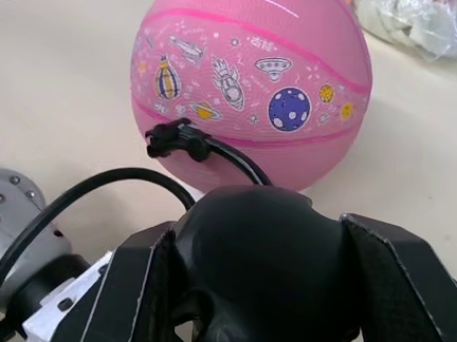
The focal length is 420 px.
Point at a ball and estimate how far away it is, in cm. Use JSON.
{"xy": [251, 50], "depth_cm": 25.1}
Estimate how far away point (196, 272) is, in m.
0.078
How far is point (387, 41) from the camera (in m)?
0.541
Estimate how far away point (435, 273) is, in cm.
6.5
